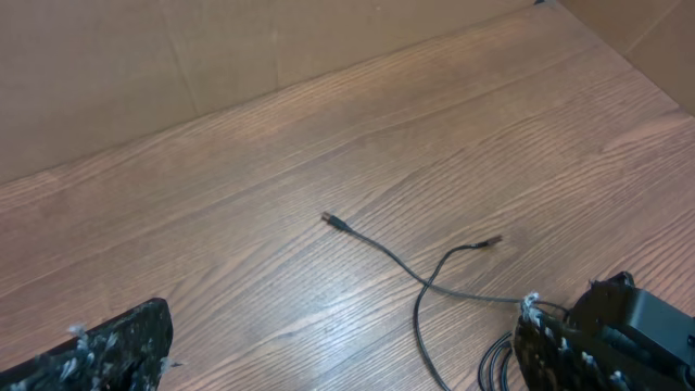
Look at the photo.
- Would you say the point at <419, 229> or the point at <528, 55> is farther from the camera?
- the point at <528, 55>
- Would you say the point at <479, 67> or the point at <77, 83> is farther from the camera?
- the point at <479, 67>
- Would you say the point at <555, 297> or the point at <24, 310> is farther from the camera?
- the point at <555, 297>
